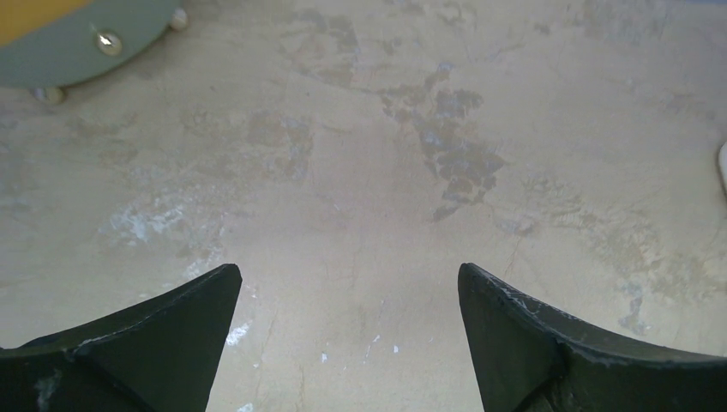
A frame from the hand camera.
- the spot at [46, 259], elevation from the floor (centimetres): 0.0
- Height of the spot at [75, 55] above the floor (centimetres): 5.9
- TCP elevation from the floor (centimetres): 23.7
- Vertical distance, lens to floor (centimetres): 38.6
